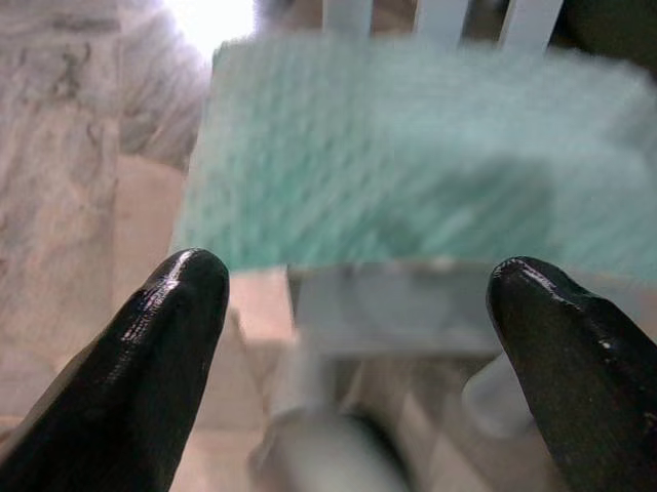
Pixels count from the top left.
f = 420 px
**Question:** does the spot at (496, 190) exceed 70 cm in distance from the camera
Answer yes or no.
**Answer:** no

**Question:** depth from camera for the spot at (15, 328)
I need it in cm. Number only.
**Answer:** 63.8

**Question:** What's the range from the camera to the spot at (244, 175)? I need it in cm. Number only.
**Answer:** 31.6

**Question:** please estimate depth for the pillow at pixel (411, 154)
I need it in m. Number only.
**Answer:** 0.323

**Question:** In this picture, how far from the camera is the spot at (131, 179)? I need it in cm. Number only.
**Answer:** 82.3

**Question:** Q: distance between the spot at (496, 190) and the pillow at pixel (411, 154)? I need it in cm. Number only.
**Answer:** 7.1

